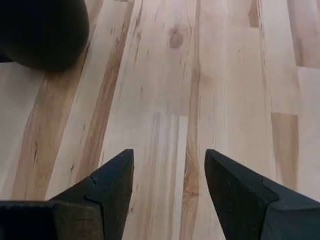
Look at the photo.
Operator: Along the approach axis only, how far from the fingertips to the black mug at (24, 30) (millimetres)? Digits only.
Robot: 111
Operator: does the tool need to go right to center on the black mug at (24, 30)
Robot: No
